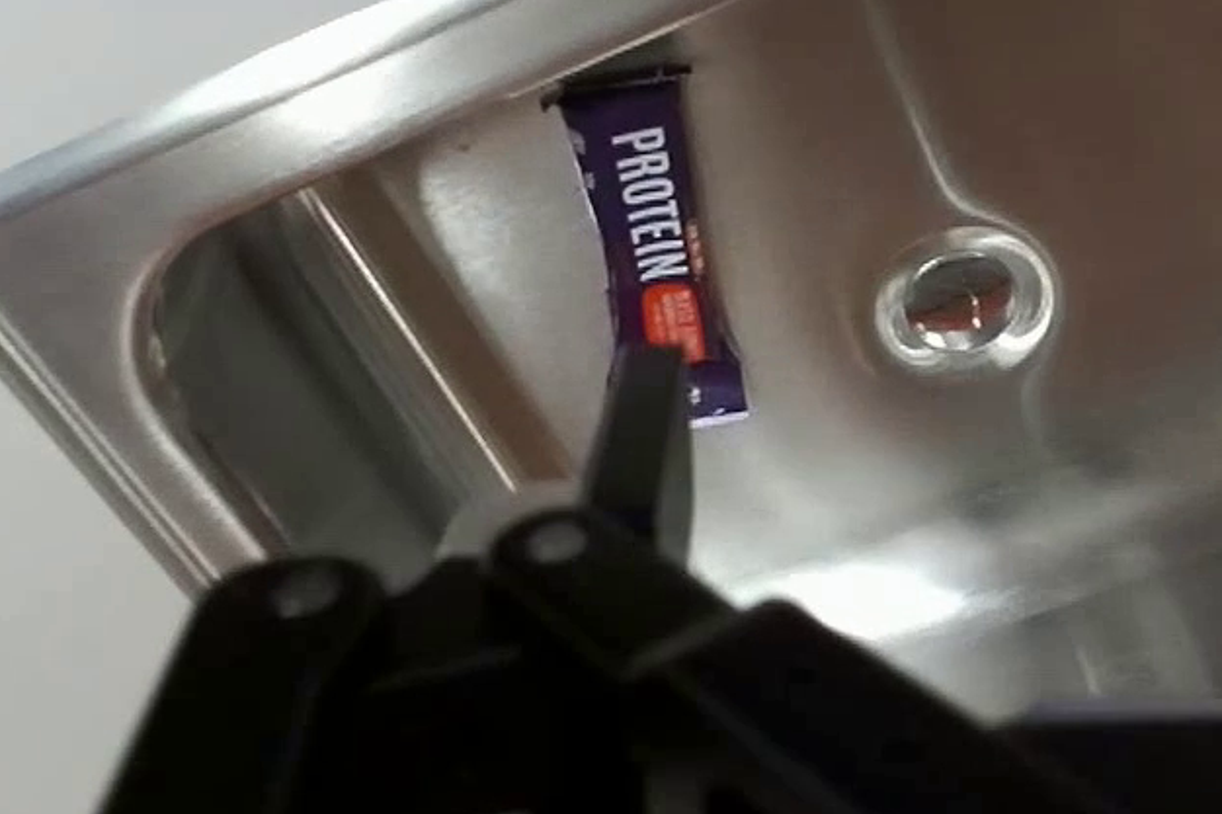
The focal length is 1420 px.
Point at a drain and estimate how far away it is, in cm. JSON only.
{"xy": [969, 291], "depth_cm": 53.4}
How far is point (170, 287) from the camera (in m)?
0.393
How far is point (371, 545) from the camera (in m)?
0.474
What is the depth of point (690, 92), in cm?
48.6
